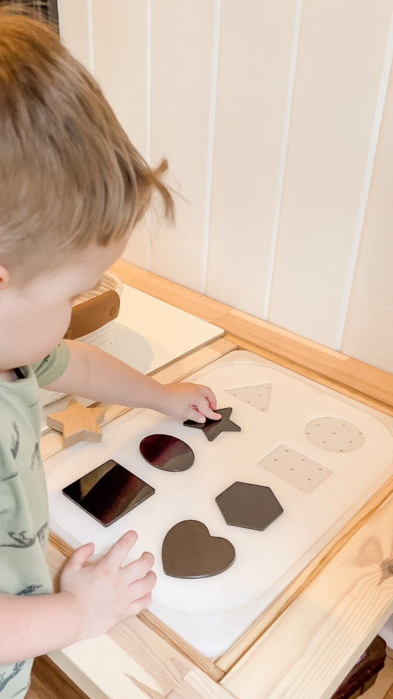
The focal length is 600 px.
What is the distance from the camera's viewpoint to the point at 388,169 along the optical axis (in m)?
0.72

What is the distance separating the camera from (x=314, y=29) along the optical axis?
0.71 metres

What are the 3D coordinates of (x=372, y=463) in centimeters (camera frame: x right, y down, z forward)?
(20, 13, 67)

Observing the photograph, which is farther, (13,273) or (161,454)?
(161,454)

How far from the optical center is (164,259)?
106 cm

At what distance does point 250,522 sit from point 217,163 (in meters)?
0.55

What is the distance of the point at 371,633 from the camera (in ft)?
1.63

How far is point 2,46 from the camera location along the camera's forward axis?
339mm

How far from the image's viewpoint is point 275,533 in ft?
1.89

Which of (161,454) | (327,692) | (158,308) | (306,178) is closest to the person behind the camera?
(327,692)

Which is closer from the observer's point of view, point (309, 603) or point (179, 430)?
point (309, 603)

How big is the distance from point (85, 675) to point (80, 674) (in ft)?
0.05

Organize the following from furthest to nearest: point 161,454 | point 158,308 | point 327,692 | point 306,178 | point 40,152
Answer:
point 158,308 → point 306,178 → point 161,454 → point 327,692 → point 40,152

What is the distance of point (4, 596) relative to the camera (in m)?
0.46

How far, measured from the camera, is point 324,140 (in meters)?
0.76

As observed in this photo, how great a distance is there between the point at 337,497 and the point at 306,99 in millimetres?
490

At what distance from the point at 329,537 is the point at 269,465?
0.36 ft

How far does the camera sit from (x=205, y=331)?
0.90 m

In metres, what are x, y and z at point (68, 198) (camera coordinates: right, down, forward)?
(-0.08, -0.09, 0.36)

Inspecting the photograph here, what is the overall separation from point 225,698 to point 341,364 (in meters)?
0.50

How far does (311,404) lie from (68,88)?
1.70ft

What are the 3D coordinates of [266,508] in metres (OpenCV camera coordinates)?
(0.07, 0.16, 0.60)

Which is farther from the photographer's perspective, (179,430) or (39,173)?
(179,430)
